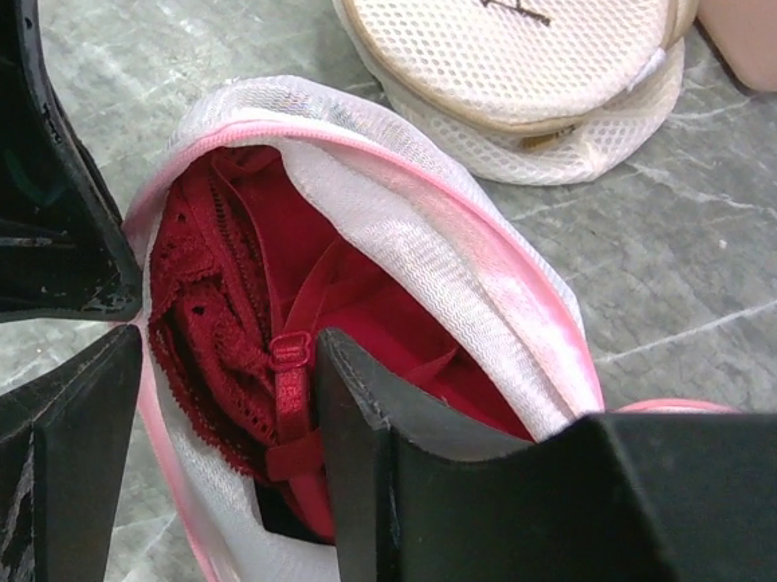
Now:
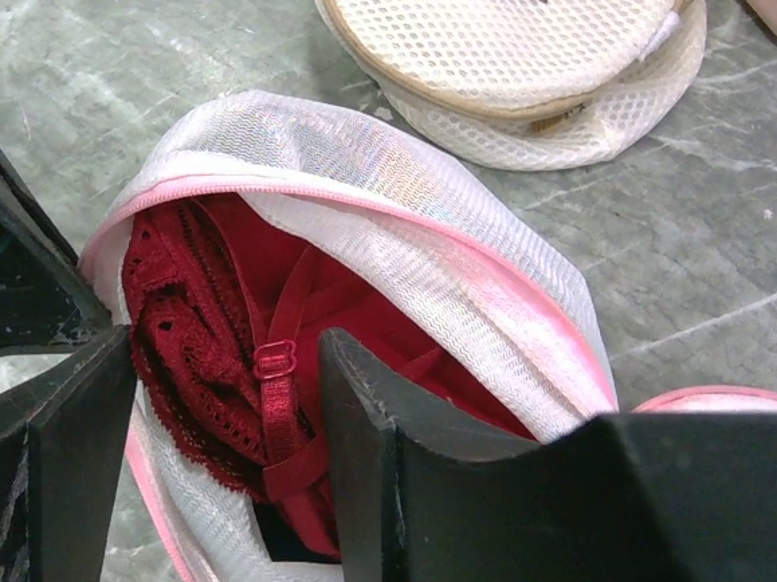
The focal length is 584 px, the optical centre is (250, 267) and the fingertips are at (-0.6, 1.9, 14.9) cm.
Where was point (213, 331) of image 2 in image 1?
[241, 319]
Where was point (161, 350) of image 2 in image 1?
[193, 334]
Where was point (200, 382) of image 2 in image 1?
[225, 369]
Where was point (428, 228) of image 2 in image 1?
[463, 213]
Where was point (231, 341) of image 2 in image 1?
[255, 330]
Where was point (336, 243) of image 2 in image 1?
[362, 231]
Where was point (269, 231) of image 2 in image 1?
[296, 219]
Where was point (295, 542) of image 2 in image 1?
[298, 522]
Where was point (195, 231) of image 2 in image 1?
[228, 215]
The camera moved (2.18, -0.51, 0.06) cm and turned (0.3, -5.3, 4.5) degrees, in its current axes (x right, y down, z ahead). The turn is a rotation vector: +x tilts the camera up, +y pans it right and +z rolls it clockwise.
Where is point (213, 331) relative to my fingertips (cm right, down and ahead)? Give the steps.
Same point in image 1: (241, 319)
Lens distortion: small
With the camera's turn undone = (241, 319) rotated by (-0.3, 5.3, -4.5) degrees = (299, 321)
Shift in x = 299 - 213 = 86 px
Pixels from centre = 299 - 250 = 49 px
Depth = (focal length × move right - pixels from centre × move ahead) / shift = (584 × 2.18 - 49 × 0.06) / 86 = (1273.12 - 2.94) / 86 = 1270.18 / 86 = 14.8 cm
Right of the camera = (x - centre x) × depth / focal length = (213 - 250) × 14.8 / 584 = -0.9 cm
Down from the camera = (y - centre y) × depth / focal length = (331 - 267) × 14.8 / 584 = 1.6 cm
Offset = (right, down, depth) - fingertips = (-0.9, 1.6, 14.8) - (-0.6, 1.9, 14.9) = (-0.3, -0.3, -0.1) cm
Between the fingers? yes
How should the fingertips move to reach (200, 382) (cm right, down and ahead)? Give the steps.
Same point in image 1: (225, 369)
Lens distortion: small
With the camera's turn undone = (225, 369) rotated by (-0.3, 5.3, -4.5) degrees = (287, 372)
Shift in x = 287 - 200 = 87 px
Pixels from centre = 287 - 250 = 37 px
Depth = (focal length × move right - pixels from centre × move ahead) / shift = (584 × 2.18 - 37 × 0.06) / 87 = (1273.12 - 2.22) / 87 = 1270.9 / 87 = 14.6 cm
Right of the camera = (x - centre x) × depth / focal length = (200 - 250) × 14.6 / 584 = -1.2 cm
Down from the camera = (y - centre y) × depth / focal length = (382 - 267) × 14.6 / 584 = 2.9 cm
Offset = (right, down, depth) - fingertips = (-1.2, 2.9, 14.6) - (-0.6, 1.9, 14.9) = (-0.6, 1.0, -0.3) cm
Between the fingers? yes
